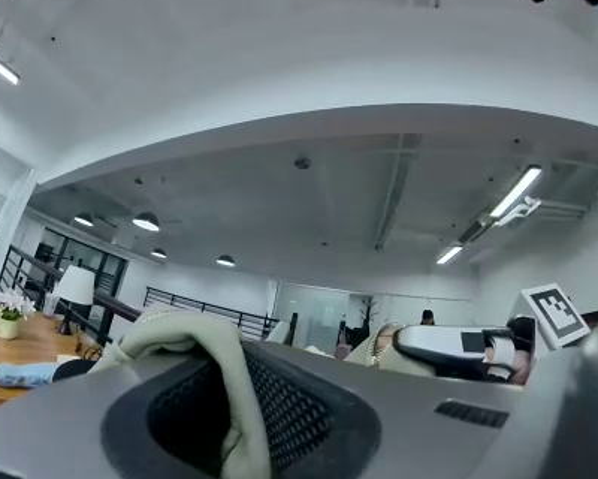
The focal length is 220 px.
Query: Depth of pixel (174, 68) from the viewer? A rough figure will do. Write numbers in words.
Result: One hundred ninety-three centimetres.
Query: Compute the norm of the vector from pixel (374, 36) to pixel (56, 168). A rough figure will do. Write numbers in words.
Result: Four hundred nine centimetres.
Query: What is the distance between the camera and pixel (389, 178)? A rough figure will do. Write numbers in words.
Result: Three hundred thirty-seven centimetres.
Query: Compare the depth of pixel (56, 168) and pixel (329, 63); which is closer to the camera?
Result: Pixel (329, 63).
Query: How far is pixel (374, 36) from me, looking through this camera? A rough figure will do. Write numbers in words.
Result: One hundred thirty centimetres.
Query: Looking at this photo, what's the depth of pixel (328, 120)? A rough figure will do. Write numbers in words.
Result: One hundred thirteen centimetres.
Query: Estimate the true distance between pixel (389, 178) and pixel (229, 123). A rough figure will do. Write numbers in words.
Result: Two hundred eighty centimetres.
Query: How far away does pixel (229, 123) sit from the point where this was shot? A rough figure will do. Write numbers in words.
Result: One hundred twenty-one centimetres.
